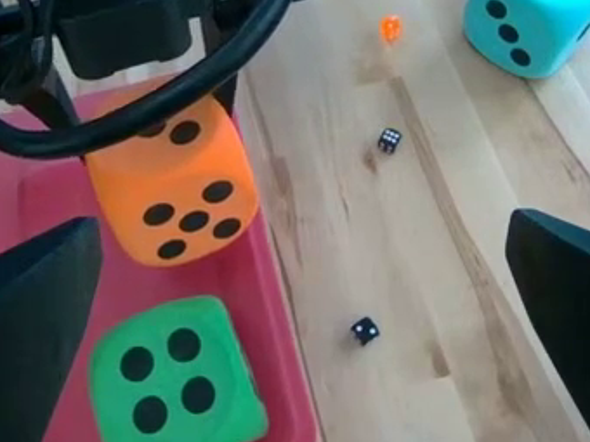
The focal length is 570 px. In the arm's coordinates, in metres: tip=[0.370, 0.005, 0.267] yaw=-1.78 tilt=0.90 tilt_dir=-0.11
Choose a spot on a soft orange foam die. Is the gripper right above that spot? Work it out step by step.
Soft orange foam die: pixel (169, 181)
Where the gripper would land: (334, 407)
Offset right in the image: about -0.074 m
Offset up in the image: about 0.091 m
Image right, in the arm's axes = (cos(yaw), sin(yaw)) = (cos(-1.78), sin(-1.78)) = (-0.208, -0.978)
Image up, in the arm's axes = (-sin(yaw), cos(yaw)) = (0.978, -0.208)
Move = offset right * image right + offset up * image up = -0.074 * (-0.208, -0.978) + 0.091 * (0.978, -0.208) = (0.104, 0.053) m
New position = tip + move = (0.370, 0.005) + (0.104, 0.053) = (0.474, 0.058) m
Distance to move = sqrt(0.104^2 + 0.053^2) = 0.117 m
Lined up (within 0.02 m)? 0.117 >= 0.02, so no
